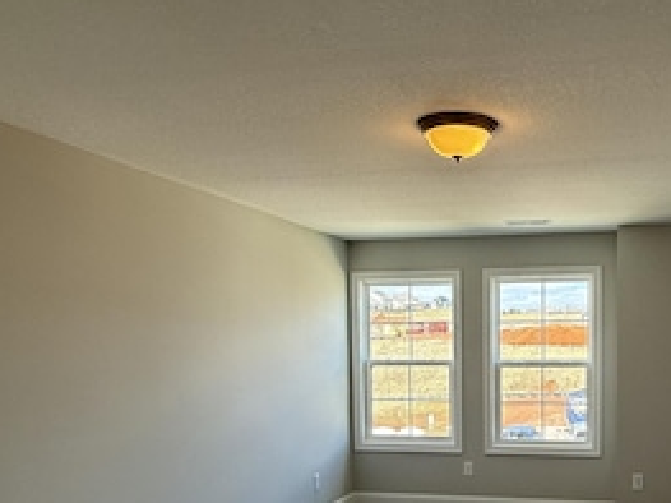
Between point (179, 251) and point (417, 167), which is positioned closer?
point (417, 167)

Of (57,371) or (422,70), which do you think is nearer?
(422,70)

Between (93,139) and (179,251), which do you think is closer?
(93,139)

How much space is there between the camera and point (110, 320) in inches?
135

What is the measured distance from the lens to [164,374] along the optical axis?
12.2 ft

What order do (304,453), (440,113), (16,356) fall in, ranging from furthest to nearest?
(304,453) → (16,356) → (440,113)

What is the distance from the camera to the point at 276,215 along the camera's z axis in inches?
190

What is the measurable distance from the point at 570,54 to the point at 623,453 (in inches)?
141

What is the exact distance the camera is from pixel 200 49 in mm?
2206

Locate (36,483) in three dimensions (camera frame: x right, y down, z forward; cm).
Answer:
(-119, 100, 298)

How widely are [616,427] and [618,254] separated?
1350 mm

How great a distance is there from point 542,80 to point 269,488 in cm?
335

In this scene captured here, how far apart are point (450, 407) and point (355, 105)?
3.53 meters

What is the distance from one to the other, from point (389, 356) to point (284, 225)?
155 centimetres

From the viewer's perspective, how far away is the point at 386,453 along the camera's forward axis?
18.3 feet

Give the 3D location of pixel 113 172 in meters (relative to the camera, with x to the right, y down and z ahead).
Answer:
(-0.96, -0.31, 3.56)

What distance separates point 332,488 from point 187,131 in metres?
3.35

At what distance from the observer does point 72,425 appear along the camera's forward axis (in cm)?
317

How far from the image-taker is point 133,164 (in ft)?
11.9

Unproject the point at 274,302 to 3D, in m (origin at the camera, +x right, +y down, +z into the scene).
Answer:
(-0.36, 0.39, 4.74)

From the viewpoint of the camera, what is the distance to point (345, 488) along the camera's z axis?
5.52m

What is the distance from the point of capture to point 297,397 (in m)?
4.90

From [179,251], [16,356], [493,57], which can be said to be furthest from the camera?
[179,251]
